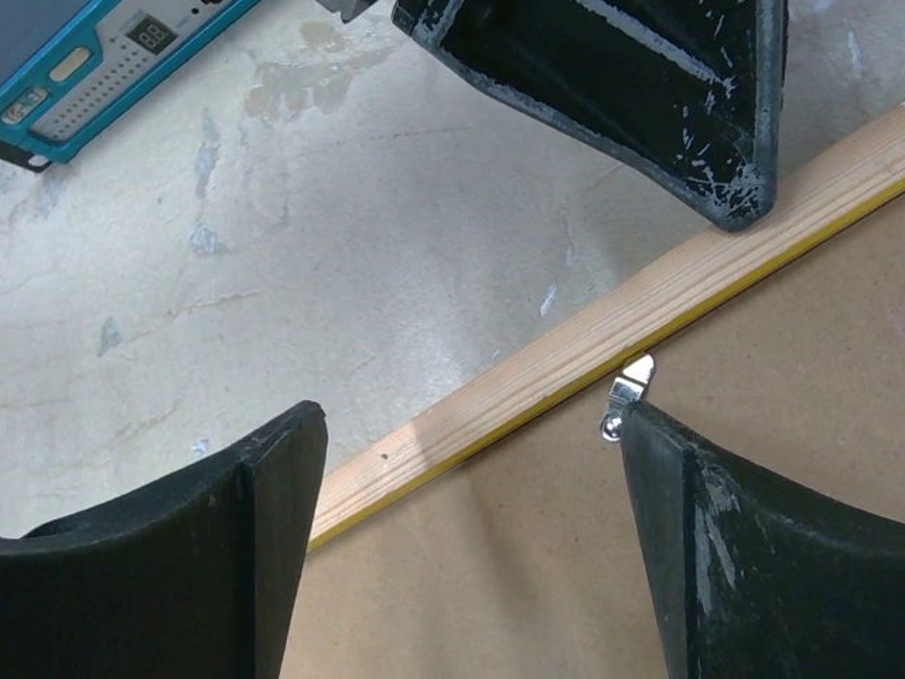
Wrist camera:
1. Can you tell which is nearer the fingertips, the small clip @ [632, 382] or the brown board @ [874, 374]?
Go with the small clip.
